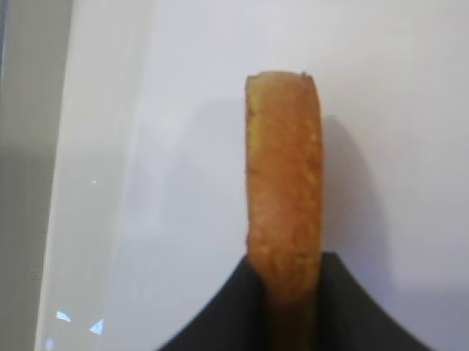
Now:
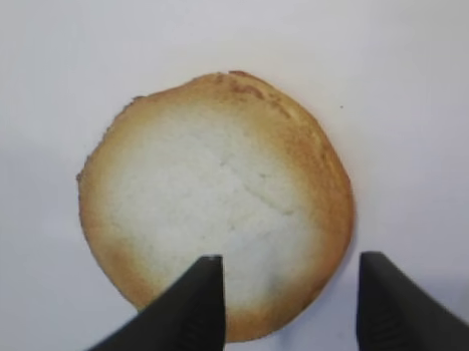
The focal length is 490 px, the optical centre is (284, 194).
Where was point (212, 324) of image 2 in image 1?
on the gripper
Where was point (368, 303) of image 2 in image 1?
on the gripper
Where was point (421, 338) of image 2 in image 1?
on the gripper
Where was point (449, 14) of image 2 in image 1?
out of view
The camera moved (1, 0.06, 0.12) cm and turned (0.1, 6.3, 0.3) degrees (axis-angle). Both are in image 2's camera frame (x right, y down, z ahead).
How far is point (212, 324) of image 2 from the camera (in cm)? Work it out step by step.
Same point in image 1: it moves with the camera, so can't triangulate
Estimated depth ≈ 10.7 cm
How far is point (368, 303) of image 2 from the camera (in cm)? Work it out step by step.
Same point in image 1: it moves with the camera, so can't triangulate
Estimated depth ≈ 10.7 cm
